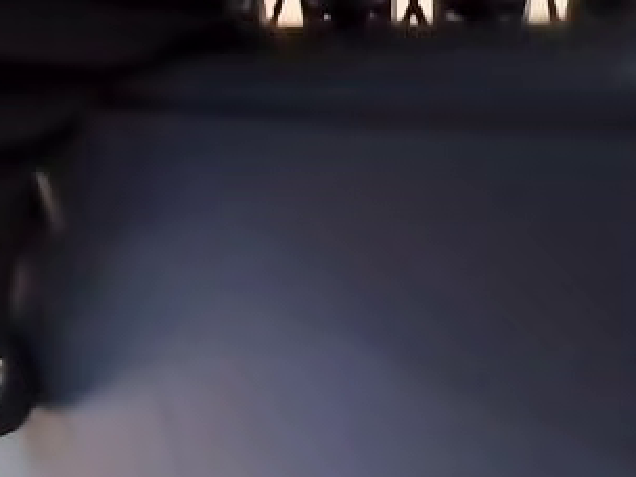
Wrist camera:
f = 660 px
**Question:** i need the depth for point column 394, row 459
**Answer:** Approx. 2.7 inches.

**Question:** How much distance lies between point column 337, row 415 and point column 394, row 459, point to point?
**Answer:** Approx. 0.3 inches.

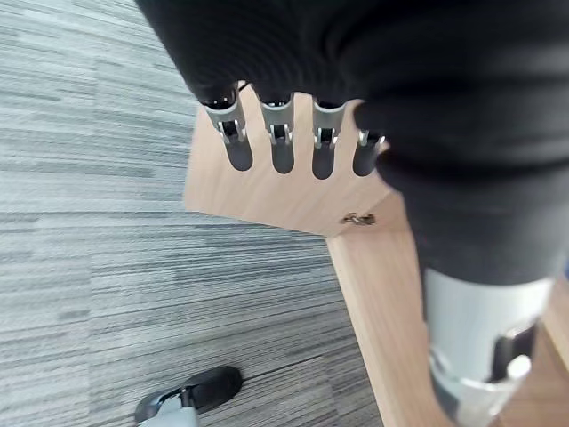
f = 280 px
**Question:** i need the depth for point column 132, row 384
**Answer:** Approx. 17.6 inches.

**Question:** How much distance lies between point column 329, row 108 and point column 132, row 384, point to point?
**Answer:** Approx. 20.4 inches.

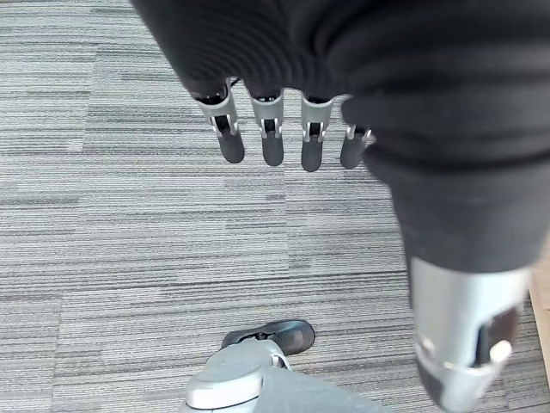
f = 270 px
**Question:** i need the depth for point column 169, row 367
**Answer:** Approx. 18.8 inches.

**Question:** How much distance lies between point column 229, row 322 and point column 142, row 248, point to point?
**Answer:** Approx. 8.6 inches.

